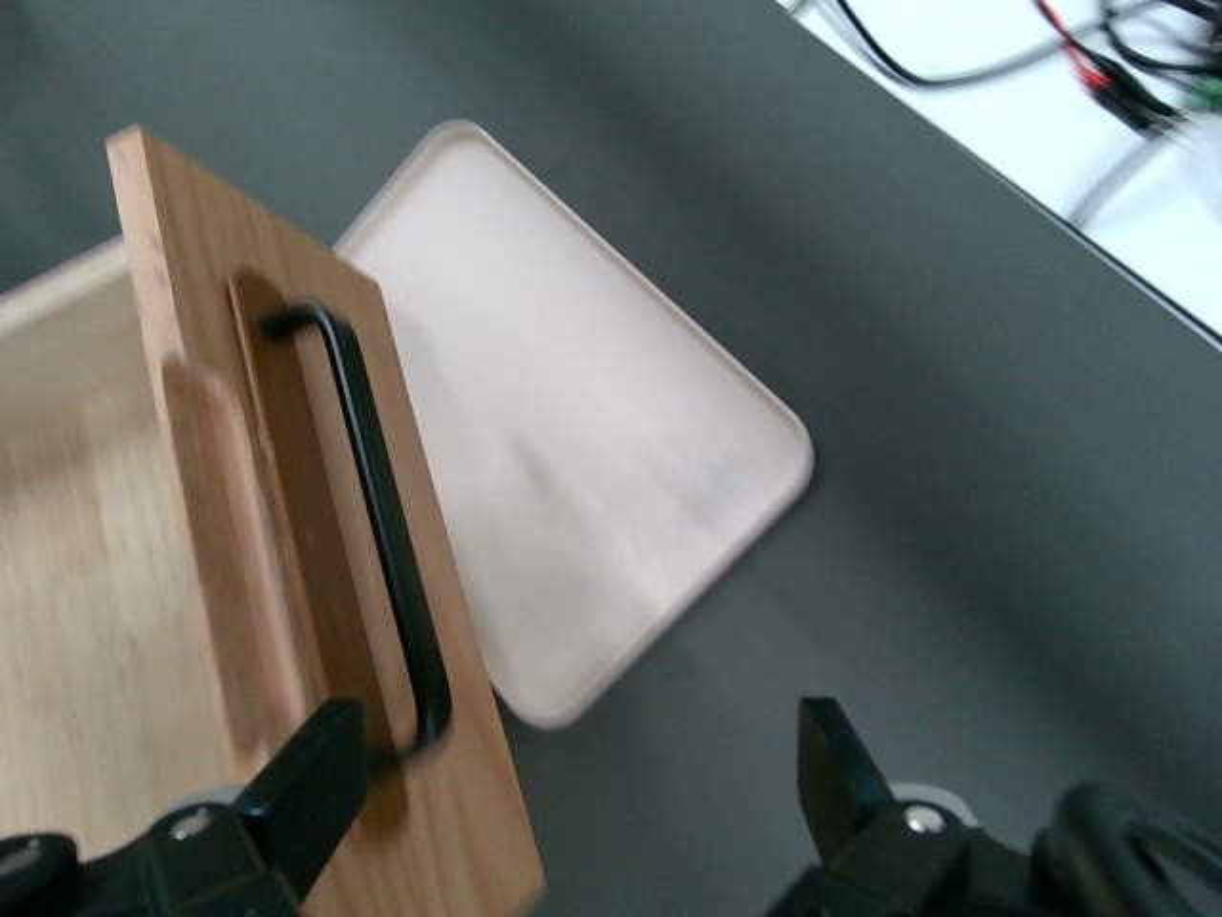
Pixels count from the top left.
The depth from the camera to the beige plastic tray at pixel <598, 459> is 504 mm.
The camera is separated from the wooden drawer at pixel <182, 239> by 245 mm.
